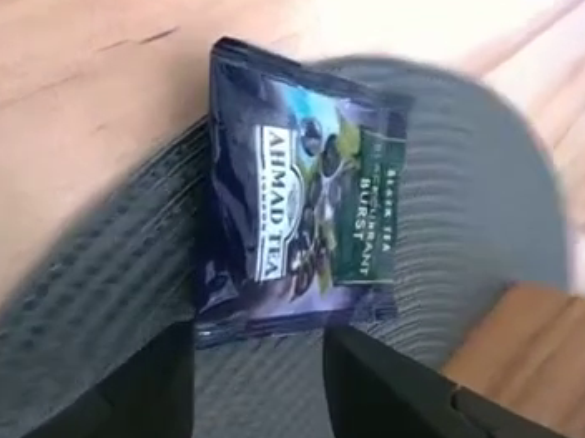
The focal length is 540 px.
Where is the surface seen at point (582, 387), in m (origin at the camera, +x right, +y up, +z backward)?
(0.096, -0.057, -0.191)

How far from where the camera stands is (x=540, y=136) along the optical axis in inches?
9.27

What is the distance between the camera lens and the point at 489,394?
19.6cm

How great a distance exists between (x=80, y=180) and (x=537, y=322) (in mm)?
189

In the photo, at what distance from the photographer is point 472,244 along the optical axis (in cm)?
20.6

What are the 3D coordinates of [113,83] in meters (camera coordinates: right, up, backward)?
(-0.032, 0.025, -0.095)

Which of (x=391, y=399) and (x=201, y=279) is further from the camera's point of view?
(x=201, y=279)

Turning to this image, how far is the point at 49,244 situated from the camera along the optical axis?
0.293 ft

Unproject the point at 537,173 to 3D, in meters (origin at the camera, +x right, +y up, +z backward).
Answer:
(0.099, 0.018, -0.238)

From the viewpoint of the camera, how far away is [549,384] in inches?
7.67

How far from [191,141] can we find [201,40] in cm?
2.0

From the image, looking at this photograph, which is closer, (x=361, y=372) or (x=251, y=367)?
(x=361, y=372)

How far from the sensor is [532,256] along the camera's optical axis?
0.25 meters

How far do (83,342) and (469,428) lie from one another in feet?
0.22

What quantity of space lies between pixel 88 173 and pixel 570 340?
0.19 meters

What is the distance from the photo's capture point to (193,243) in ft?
0.36

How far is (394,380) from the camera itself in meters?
0.08

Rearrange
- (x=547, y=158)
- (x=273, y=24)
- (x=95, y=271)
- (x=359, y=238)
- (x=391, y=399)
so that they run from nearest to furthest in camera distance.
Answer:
(x=391, y=399) < (x=95, y=271) < (x=273, y=24) < (x=359, y=238) < (x=547, y=158)

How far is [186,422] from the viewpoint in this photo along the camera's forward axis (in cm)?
8.7

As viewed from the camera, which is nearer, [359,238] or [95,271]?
[95,271]

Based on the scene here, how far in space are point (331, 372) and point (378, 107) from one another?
7.5cm

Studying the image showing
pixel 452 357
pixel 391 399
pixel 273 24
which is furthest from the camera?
pixel 452 357

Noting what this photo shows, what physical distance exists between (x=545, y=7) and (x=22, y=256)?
210 millimetres
